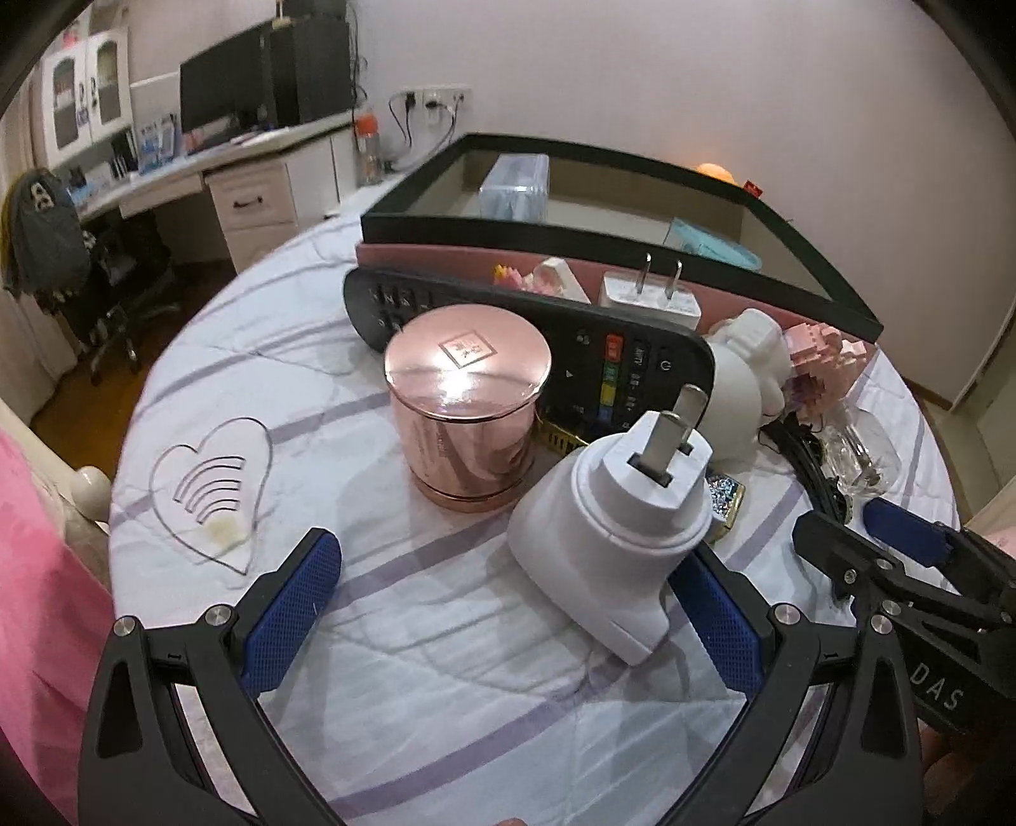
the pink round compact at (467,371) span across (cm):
3.7
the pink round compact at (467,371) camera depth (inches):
3.8
